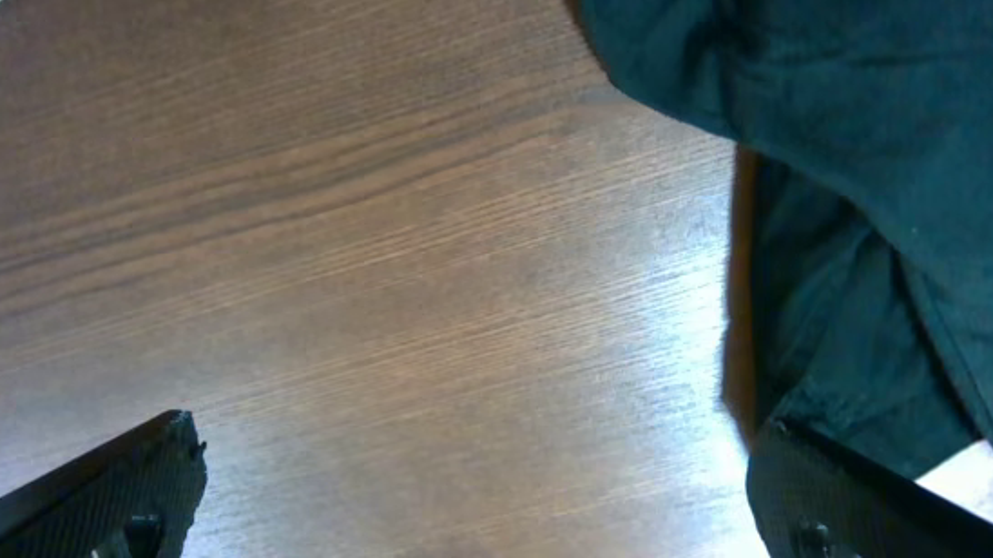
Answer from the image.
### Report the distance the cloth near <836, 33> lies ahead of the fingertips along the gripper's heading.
14.4 centimetres

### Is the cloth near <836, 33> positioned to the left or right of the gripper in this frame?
right

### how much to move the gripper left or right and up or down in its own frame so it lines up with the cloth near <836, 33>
12.6 centimetres to the right, 4.9 centimetres up

